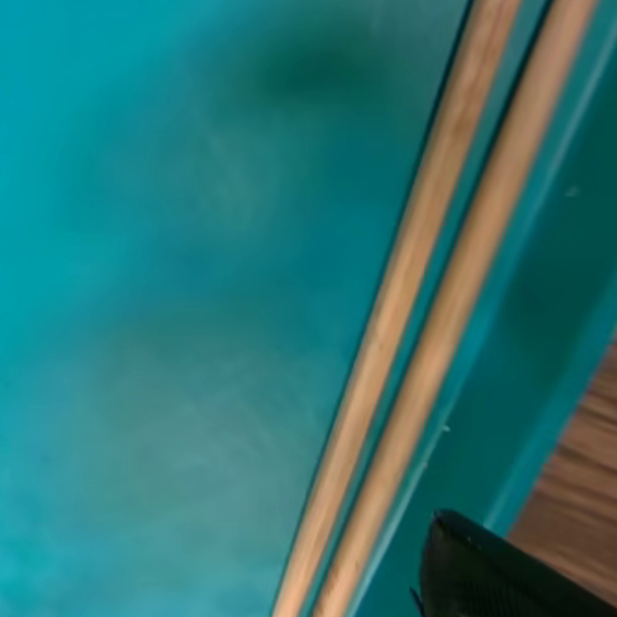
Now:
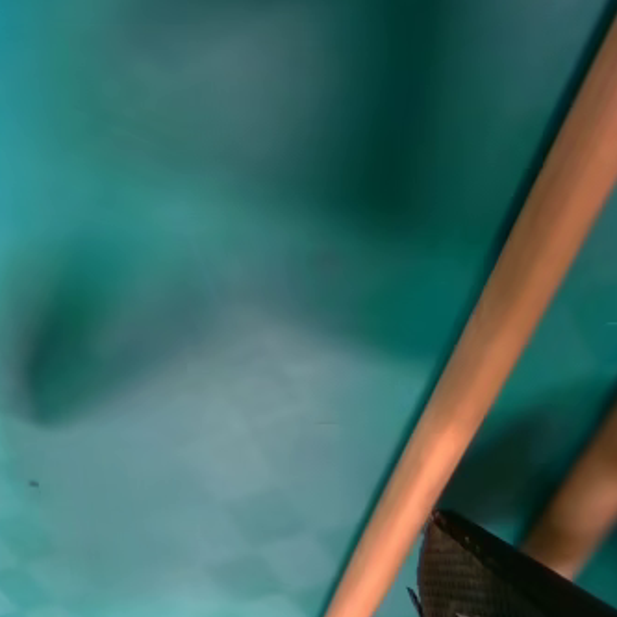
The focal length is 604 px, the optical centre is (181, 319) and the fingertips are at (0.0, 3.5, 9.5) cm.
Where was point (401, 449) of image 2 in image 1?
[329, 431]
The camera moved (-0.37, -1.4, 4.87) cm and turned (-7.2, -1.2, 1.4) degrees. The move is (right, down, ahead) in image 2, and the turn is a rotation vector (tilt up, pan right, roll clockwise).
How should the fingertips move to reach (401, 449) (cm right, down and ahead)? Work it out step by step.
Same point in image 1: (329, 431)
Lens distortion: small
Without the rotation = (329, 431) rotated by (7.2, 1.2, -1.4) degrees = (342, 351)
Shift in y = 351 - 449 = -98 px
Pixels from centre = 351 - 319 = 32 px
Depth = (focal length * move down - pixels from centre * move ahead) / shift = (604 * (-1.4) - 32 * 4.87) / (-98) = (-845.6 - 155.84) / (-98) = -1001.44 / (-98) = 10.2 cm
Right of the camera = (x - centre x) * depth / focal length = (401 - 181) * 10.2 / 604 = 3.7 cm
Down from the camera = (y - centre y) * depth / focal length = (449 - 319) * 10.2 / 604 = 2.2 cm
From the fingertips = (right, down, depth) - fingertips = (3.7, 2.2, 10.2) - (0.0, 3.5, 9.5) = (3.7, -1.3, 0.7) cm
Between the fingers? maybe
